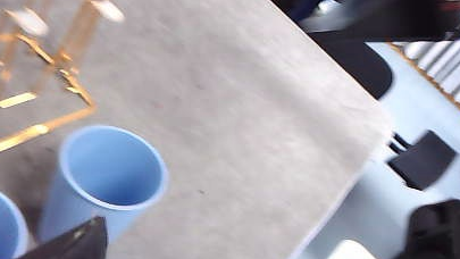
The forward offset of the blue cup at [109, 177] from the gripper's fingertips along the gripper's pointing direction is 30.0 cm.
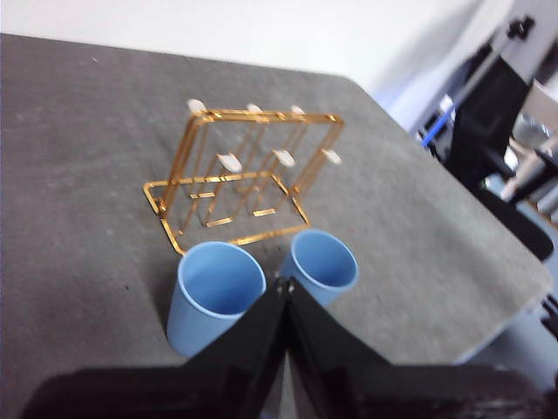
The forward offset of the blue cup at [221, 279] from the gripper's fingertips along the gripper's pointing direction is 25.0 cm.
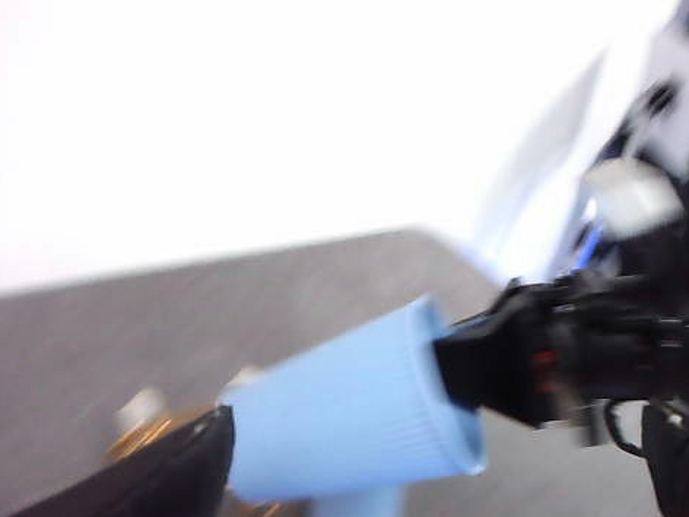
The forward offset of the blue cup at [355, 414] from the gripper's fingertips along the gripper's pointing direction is 18.3 cm.
